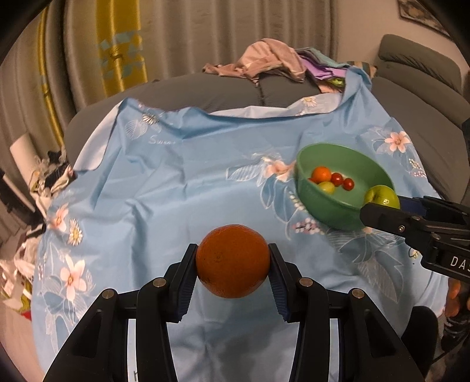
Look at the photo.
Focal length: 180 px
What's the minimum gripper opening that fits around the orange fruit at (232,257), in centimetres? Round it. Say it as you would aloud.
four centimetres
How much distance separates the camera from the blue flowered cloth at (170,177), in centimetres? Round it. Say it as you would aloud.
thirty-six centimetres
